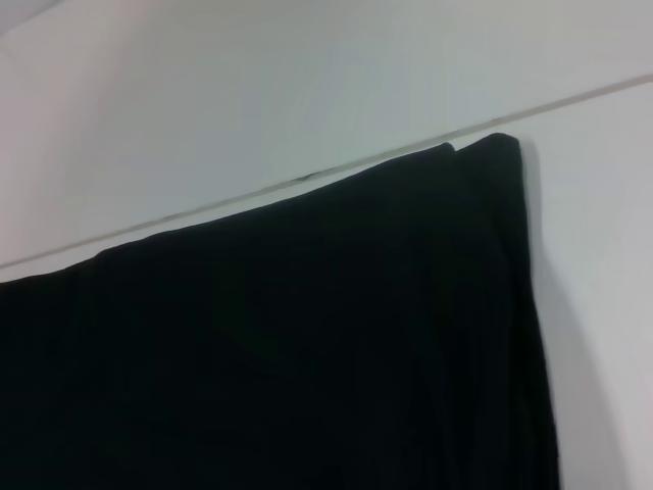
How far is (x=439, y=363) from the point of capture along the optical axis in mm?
253

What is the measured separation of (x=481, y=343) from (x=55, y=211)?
0.403 m

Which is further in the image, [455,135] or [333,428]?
[455,135]

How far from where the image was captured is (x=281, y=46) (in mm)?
521

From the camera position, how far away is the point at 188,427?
0.301 meters

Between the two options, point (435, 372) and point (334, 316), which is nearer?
point (435, 372)

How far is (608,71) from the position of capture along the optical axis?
322mm

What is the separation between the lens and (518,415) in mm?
230

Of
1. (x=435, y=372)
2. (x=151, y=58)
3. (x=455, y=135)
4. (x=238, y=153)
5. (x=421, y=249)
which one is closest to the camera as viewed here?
(x=435, y=372)

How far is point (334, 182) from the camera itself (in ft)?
1.224

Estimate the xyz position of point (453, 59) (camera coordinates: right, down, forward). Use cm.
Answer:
(7.7, -11.9, 39.3)

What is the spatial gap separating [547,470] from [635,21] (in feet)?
0.818

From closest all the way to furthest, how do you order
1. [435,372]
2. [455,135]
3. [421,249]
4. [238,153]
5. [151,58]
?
[435,372], [421,249], [455,135], [238,153], [151,58]

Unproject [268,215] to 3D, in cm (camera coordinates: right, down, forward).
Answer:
(-3.8, -1.9, 37.3)

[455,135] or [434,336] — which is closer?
[434,336]

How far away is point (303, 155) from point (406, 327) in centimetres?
17.1

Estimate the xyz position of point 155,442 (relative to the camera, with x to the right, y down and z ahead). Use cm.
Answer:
(-8.7, 9.6, 30.6)

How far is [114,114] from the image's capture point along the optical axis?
594mm

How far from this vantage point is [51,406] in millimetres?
357

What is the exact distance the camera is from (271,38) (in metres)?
0.540

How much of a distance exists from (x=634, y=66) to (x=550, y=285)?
0.447 feet

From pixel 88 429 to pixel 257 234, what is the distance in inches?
5.49

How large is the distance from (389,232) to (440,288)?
49 millimetres
